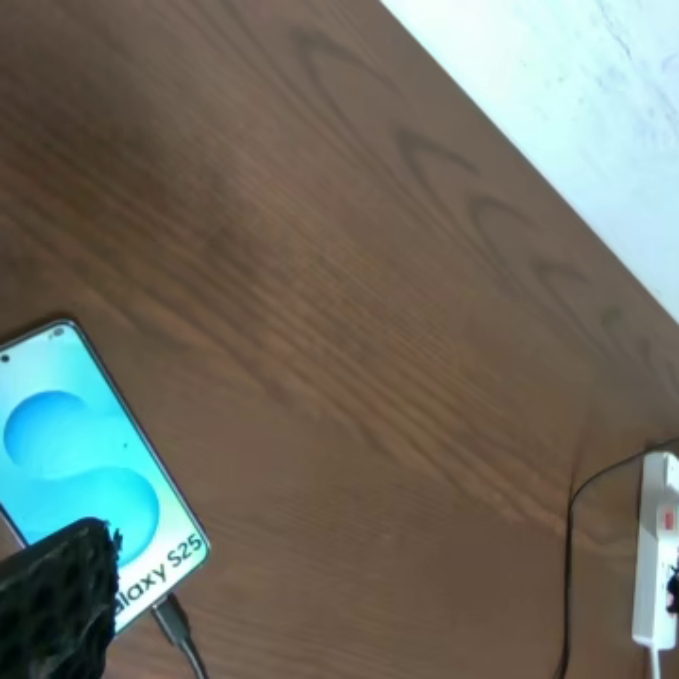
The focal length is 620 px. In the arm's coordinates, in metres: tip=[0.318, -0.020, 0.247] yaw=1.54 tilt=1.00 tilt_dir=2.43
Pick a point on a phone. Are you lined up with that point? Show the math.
Phone: at (27, 406)
Spot straight below the gripper: (2, 516)
Gap right in the picture: about 0.002 m
Gap up in the picture: about 0.049 m
Picture right, in the arm's axes = (cos(yaw), sin(yaw)) = (cos(1.54), sin(1.54)) = (0.031, 1.000)
Picture up, in the arm's axes = (-sin(yaw), cos(yaw)) = (-1.000, 0.031)
Move = gap right * picture right + gap up * picture up = 0.002 * (0.031, 1.000) + 0.049 * (-1.000, 0.031) = (-0.049, 0.004) m
New position = tip + move = (0.318, -0.020) + (-0.049, 0.004) = (0.269, -0.016) m
Length of the move = sqrt((-0.049)^2 + 0.004^2) = 0.049 m
Lined up (within 0.02 m)? 0.049 >= 0.02, so no
